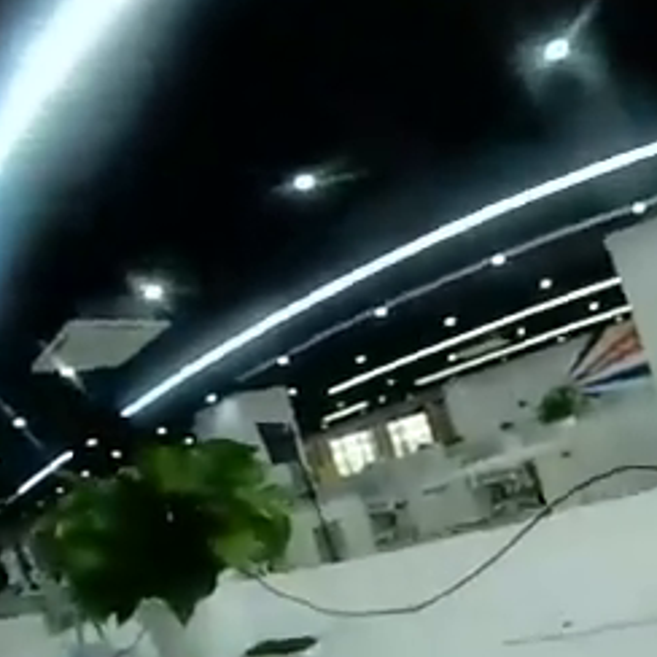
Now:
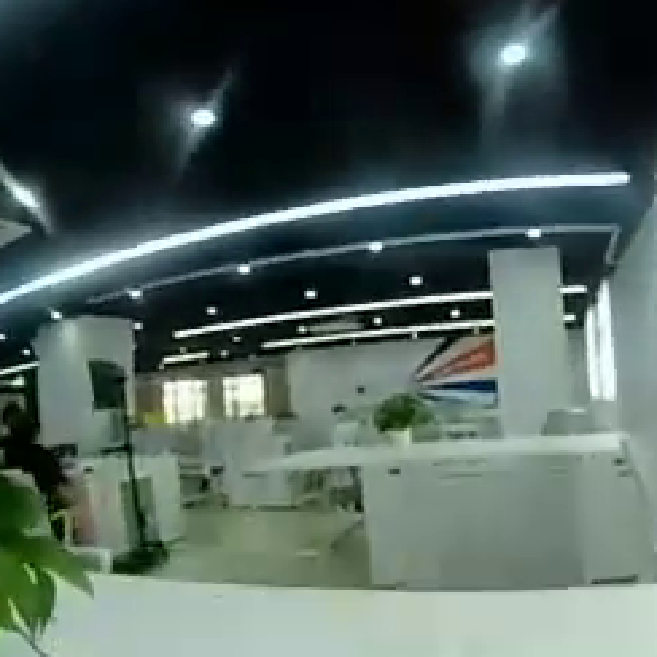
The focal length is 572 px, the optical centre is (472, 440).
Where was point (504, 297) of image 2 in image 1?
[631, 278]
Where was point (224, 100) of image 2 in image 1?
[319, 163]
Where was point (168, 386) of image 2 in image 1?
[335, 443]
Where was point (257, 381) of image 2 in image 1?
[420, 418]
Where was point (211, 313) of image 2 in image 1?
[360, 362]
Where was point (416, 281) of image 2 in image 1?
[546, 284]
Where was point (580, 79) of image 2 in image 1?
[625, 55]
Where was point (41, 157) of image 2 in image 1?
[161, 254]
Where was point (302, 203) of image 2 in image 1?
[416, 236]
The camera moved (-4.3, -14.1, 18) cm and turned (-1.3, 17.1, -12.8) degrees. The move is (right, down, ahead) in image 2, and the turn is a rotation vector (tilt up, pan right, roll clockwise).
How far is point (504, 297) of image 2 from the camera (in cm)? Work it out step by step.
Same point in image 1: (631, 278)
Lens distortion: too large to triangulate
Estimated depth ≈ 499.6 cm
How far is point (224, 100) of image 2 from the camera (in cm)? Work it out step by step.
Same point in image 1: (319, 163)
Lens distortion: too large to triangulate
Estimated depth ≈ 242.5 cm
